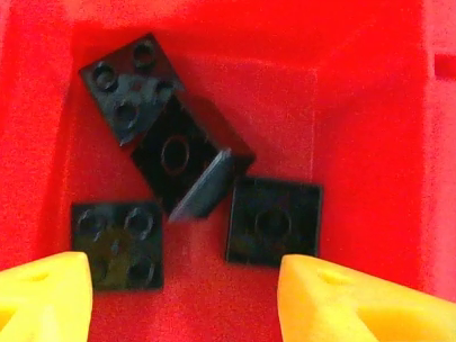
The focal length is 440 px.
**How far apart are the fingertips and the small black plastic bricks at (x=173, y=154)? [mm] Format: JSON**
{"value_mm": 62}

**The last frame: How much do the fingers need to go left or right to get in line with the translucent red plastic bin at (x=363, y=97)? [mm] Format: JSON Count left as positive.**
{"left_mm": -56}

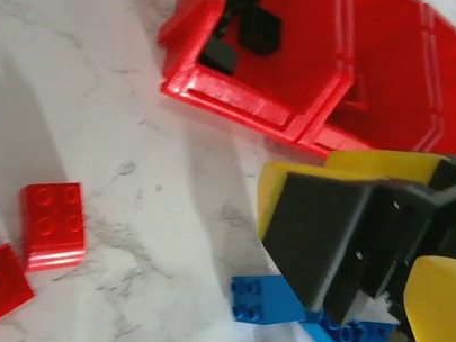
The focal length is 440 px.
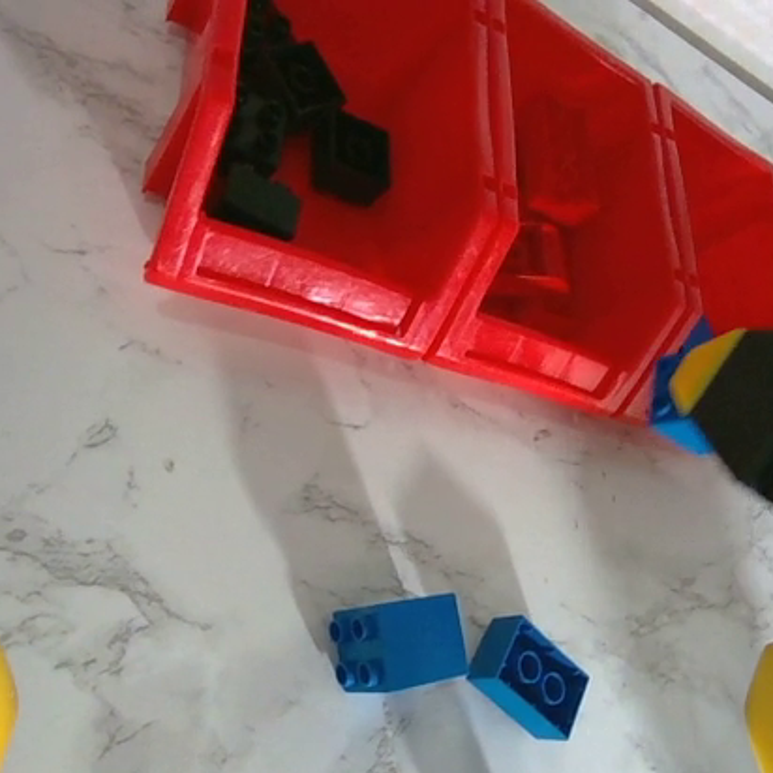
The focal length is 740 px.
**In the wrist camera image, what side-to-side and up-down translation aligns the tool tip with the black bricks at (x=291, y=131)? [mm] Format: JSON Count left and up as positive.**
{"left_mm": 42, "up_mm": 34}

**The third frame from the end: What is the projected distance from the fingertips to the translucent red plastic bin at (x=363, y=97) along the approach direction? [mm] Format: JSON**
{"value_mm": 61}

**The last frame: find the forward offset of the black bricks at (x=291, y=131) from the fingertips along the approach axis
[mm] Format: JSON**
{"value_mm": 285}

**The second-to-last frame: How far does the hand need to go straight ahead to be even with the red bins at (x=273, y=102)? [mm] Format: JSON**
{"value_mm": 230}

